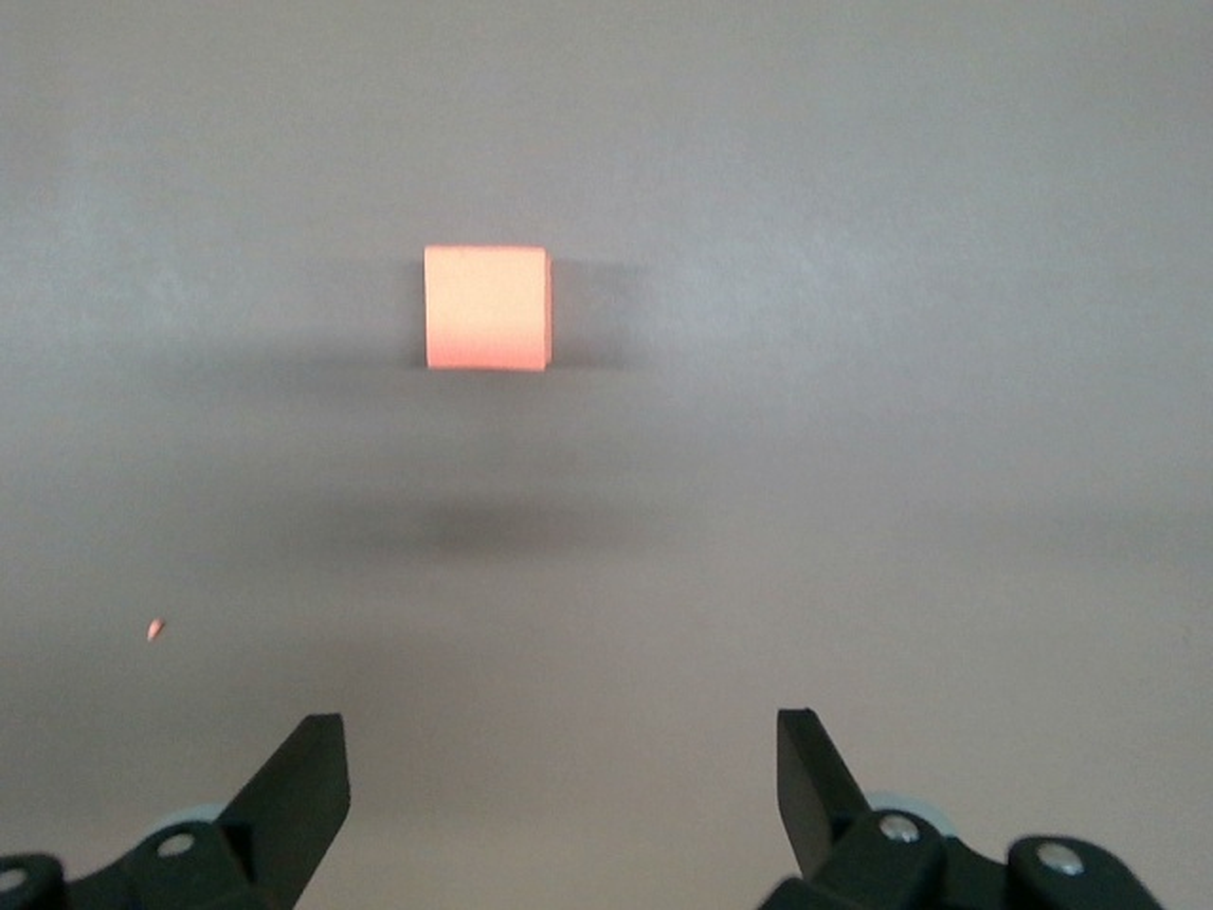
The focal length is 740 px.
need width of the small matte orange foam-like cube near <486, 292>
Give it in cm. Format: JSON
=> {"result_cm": 6.1}
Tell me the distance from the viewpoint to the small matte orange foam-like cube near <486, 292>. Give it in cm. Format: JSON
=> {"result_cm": 36.3}
